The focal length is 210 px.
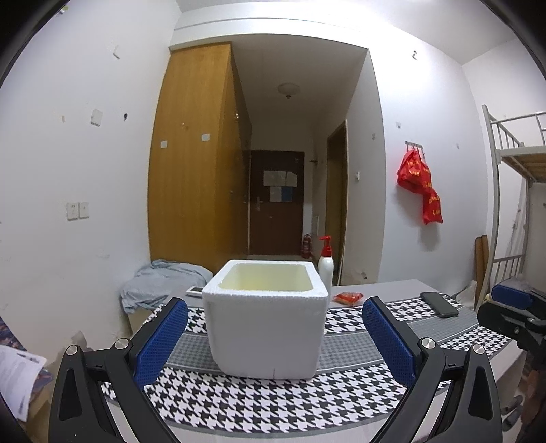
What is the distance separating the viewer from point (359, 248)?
73.81 inches

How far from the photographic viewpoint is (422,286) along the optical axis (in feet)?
2.10

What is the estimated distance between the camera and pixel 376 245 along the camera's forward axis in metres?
1.55

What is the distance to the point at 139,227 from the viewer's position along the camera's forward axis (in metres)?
1.35

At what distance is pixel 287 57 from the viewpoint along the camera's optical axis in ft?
5.18

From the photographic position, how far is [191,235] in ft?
4.97

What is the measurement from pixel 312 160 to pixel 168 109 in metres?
2.81

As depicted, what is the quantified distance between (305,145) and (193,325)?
4.04 m

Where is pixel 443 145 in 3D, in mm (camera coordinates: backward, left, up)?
(-1328, -1558, 845)

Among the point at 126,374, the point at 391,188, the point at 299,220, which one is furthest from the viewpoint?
the point at 299,220

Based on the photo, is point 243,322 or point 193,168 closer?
point 243,322

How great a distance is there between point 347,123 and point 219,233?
1.83 metres

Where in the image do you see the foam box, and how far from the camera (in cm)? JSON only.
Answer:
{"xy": [266, 323], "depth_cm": 27.1}

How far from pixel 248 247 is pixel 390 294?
3.63m

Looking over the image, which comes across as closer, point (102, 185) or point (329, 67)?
point (102, 185)

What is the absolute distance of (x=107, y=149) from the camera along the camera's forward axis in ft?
2.89

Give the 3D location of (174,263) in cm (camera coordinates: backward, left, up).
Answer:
(-149.3, 77.6, -20.8)

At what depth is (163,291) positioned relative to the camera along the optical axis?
1.12 metres
